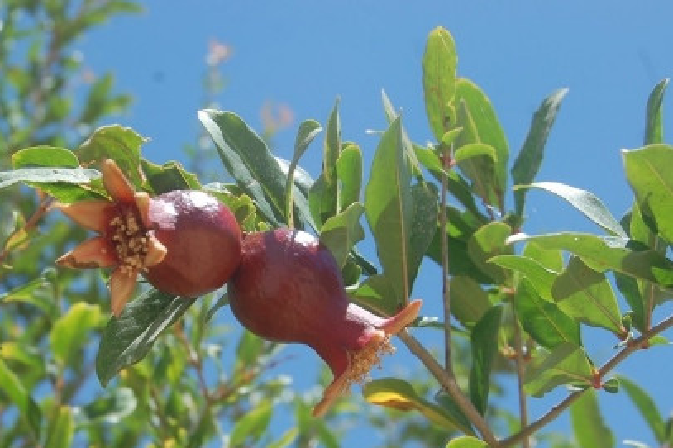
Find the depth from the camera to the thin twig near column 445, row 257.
Approximately 527mm
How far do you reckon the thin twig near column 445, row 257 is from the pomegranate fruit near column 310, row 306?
Approximately 75mm
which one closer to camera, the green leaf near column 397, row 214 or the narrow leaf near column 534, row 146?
The green leaf
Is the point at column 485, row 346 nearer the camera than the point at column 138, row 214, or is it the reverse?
The point at column 138, row 214
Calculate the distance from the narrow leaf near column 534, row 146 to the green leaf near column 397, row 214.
Approximately 106mm
